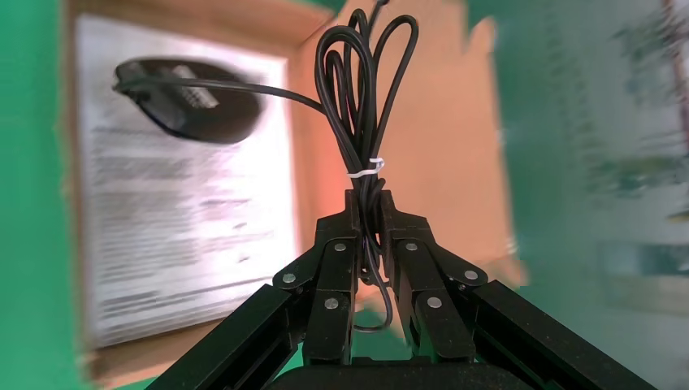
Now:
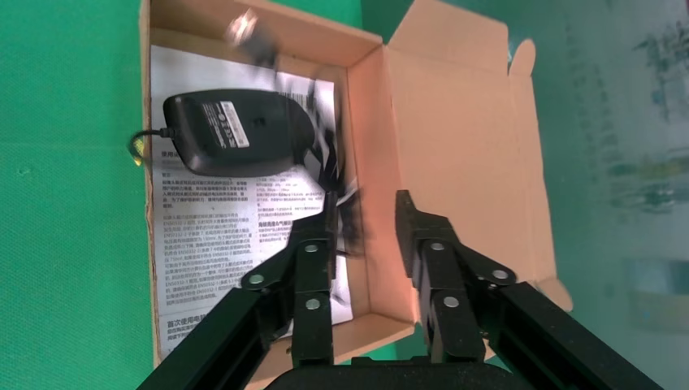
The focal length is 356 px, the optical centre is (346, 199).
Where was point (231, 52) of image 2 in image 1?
[169, 22]
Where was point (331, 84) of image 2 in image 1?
[280, 60]
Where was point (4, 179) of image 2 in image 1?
out of view
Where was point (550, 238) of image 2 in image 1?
[508, 216]
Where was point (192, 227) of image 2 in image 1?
[130, 204]
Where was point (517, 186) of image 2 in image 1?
[474, 165]
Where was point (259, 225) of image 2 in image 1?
[204, 202]
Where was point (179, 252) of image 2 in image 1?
[115, 230]
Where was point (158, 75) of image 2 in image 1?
[87, 44]
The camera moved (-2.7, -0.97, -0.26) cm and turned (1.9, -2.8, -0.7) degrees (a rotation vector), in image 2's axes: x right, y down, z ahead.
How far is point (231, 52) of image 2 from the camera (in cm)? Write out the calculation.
In image 1: (169, 22)
Lens distortion: small
Corrected for the turn = (169, 22) rotated by (-1.9, 2.8, 0.7) degrees = (195, 38)
Shift in x = 195 − 231 = -36 px
Pixels from centre = 195 − 346 = -151 px
Depth = (focal length × move right − pixels from centre × move ahead) ÷ shift = (356 × (-2.7) − (-151) × (-0.26)) ÷ (-36) = (-961.2 − 39.26) ÷ (-36) = -1000.46 ÷ (-36) = 27.8 cm
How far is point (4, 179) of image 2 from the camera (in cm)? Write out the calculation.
In image 1: out of view, so can't triangulate
Estimated depth ≈ 18.8 cm
